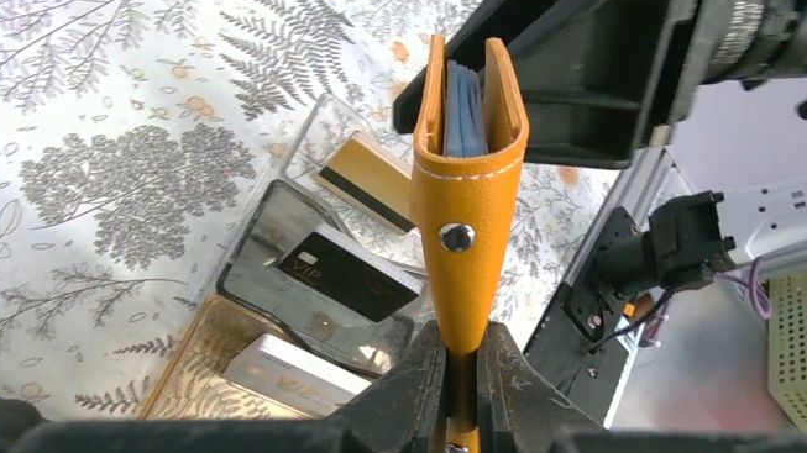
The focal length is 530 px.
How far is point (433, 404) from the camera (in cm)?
8.8
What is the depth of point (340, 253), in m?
0.346
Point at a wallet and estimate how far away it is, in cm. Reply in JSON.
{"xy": [465, 187], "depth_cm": 9.6}
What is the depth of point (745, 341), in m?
0.820
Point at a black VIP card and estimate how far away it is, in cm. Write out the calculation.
Pixel: (326, 262)
Edge pixels: (298, 244), (405, 305)
Span in the image = sqrt((405 - 298)^2 + (305 - 244)^2) = 123 px
Real span: about 8.5 cm
Distance = focal length * real span / span in the image = 530 * 8.5 / 123 = 36.6 cm
